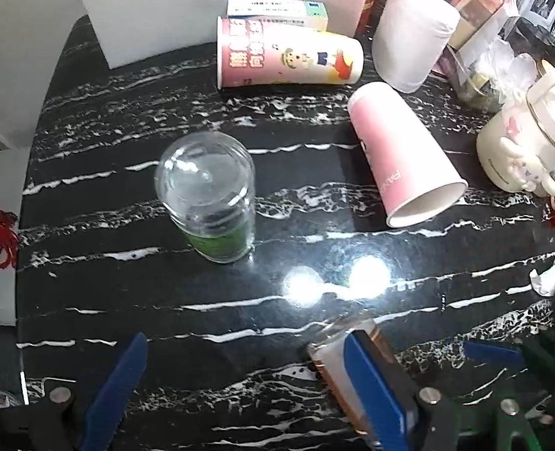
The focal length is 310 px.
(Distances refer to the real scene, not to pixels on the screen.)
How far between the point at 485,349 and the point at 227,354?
0.759ft

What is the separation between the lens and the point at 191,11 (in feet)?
1.06

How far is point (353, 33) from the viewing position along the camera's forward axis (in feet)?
1.25

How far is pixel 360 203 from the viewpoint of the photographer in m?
0.33

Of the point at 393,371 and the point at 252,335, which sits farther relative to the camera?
the point at 252,335

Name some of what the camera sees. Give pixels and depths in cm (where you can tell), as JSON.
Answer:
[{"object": "pink paper cup", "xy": [406, 159], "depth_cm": 25.8}, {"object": "cream kettle", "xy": [541, 137]}, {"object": "printed cup", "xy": [287, 52], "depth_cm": 30.1}, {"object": "green band", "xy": [221, 244]}, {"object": "white cup", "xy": [414, 40], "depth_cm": 30.1}]

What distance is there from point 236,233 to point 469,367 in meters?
0.31

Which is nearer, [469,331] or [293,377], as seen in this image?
[293,377]

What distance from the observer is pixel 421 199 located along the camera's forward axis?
1.002 feet

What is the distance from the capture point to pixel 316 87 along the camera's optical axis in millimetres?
371

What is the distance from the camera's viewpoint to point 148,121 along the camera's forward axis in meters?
0.34

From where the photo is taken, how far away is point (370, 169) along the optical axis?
1.110 ft

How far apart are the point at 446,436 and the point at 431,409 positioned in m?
0.01

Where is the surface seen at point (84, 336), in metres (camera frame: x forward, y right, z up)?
(0.258, -0.201, -0.115)

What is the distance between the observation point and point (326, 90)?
0.37 metres

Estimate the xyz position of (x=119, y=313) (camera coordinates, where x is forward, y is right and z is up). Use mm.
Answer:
(270, -159, -88)

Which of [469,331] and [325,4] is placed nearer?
[469,331]

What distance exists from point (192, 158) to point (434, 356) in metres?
0.30
